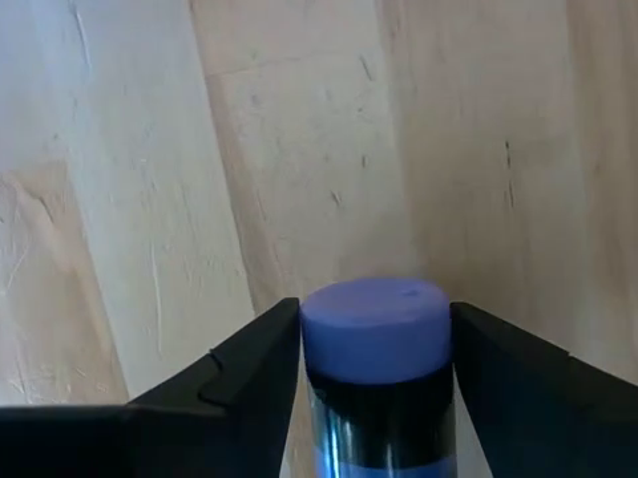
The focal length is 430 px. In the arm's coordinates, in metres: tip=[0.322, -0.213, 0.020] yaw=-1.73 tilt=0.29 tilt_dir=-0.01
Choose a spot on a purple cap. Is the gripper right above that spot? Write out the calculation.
Purple cap: pixel (374, 325)
Spot straight below the gripper: (375, 317)
Offset right in the picture: about -0.001 m
Offset up in the picture: about 0.004 m
Picture right, in the arm's axes = (cos(yaw), sin(yaw)) = (cos(-1.73), sin(-1.73)) = (-0.159, -0.987)
Picture up, in the arm's axes = (-sin(yaw), cos(yaw)) = (0.987, -0.159)
Move = offset right * picture right + offset up * picture up = -0.001 * (-0.159, -0.987) + 0.004 * (0.987, -0.159) = (0.004, 0.000) m
Target = tip + move = (0.322, -0.213) + (0.004, 0.000) = (0.326, -0.213) m
Length of the move = sqrt(0.004^2 + 0.000^2) = 0.004 m
Lined up (within 0.02 m)? 0.004 < 0.02, so yes
